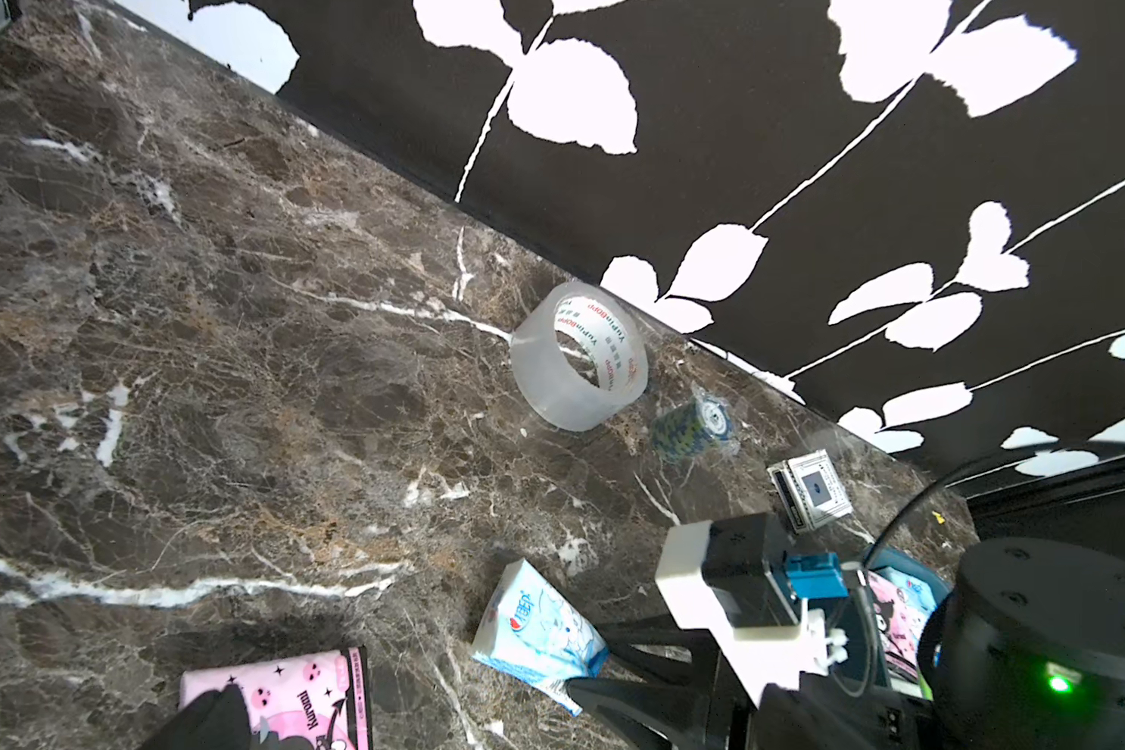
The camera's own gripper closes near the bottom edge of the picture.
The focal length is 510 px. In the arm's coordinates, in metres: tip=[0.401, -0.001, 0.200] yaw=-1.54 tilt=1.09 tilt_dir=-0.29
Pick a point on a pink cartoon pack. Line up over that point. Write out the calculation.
Pink cartoon pack: pixel (309, 731)
Where the gripper would land: (322, 732)
Gap right in the picture ≈ -0.005 m
Gap up in the picture ≈ 0.000 m
Picture right, in the arm's axes = (cos(yaw), sin(yaw)) = (cos(-1.54), sin(-1.54)) = (0.031, -1.000)
Picture up, in the arm's axes = (-sin(yaw), cos(yaw)) = (1.000, 0.031)
Move = gap right · picture right + gap up · picture up = -0.005 · (0.031, -1.000) + 0.000 · (1.000, 0.031) = (0.000, 0.005) m
New position = tip + move = (0.401, -0.001) + (0.000, 0.005) = (0.401, 0.004) m
Distance to move = √(0.000² + 0.005²) = 0.005 m
Lined up to begin with (within 0.02 m)? 0.005 < 0.02, so yes
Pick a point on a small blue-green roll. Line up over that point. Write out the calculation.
Small blue-green roll: pixel (695, 427)
Where the gripper would land: (322, 732)
Gap right in the picture ≈ 0.246 m
Gap up in the picture ≈ 0.196 m
Picture right, in the arm's axes = (cos(yaw), sin(yaw)) = (cos(-1.54), sin(-1.54)) = (0.031, -1.000)
Picture up, in the arm's axes = (-sin(yaw), cos(yaw)) = (1.000, 0.031)
Move = gap right · picture right + gap up · picture up = 0.246 · (0.031, -1.000) + 0.196 · (1.000, 0.031) = (0.204, -0.240) m
New position = tip + move = (0.401, -0.001) + (0.204, -0.240) = (0.605, -0.241) m
Distance to move = √(0.204² + (-0.240)²) = 0.315 m
Lined up to begin with (within 0.02 m)? 0.315 ≥ 0.02, so no
